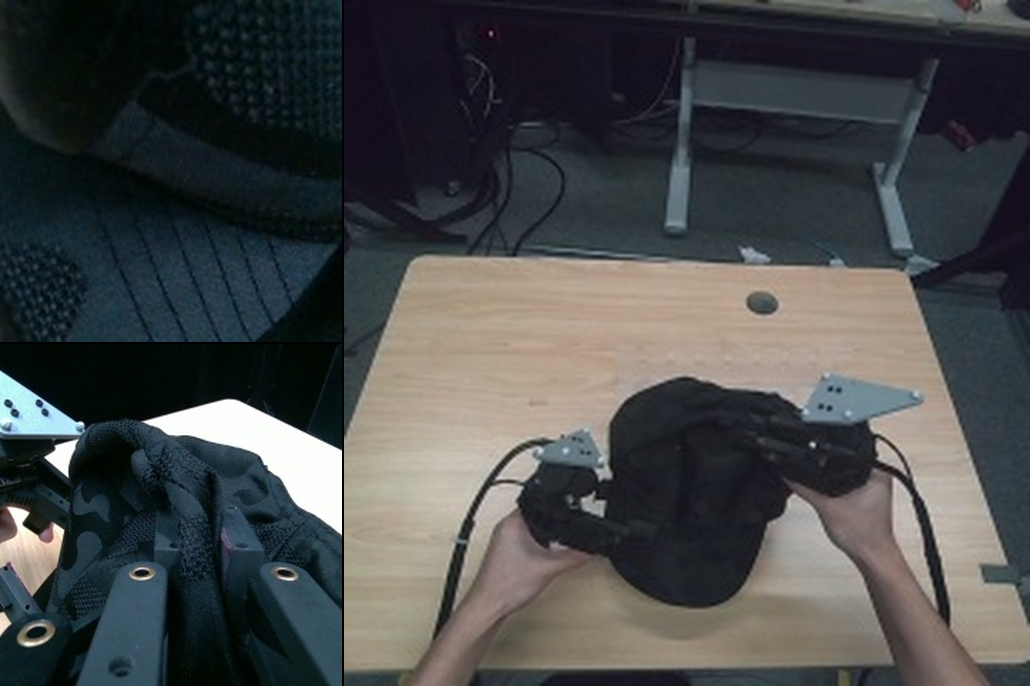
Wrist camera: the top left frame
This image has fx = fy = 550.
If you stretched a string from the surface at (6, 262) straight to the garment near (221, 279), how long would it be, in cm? About 3.3 cm apart.
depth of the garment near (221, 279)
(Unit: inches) Around 3.4 in.
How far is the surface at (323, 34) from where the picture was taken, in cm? Somewhere near 6.8 cm.
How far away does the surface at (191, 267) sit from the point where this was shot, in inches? I'd say 3.4 in.
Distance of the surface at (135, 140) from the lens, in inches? 2.8 in from the camera.
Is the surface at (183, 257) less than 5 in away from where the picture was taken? Yes
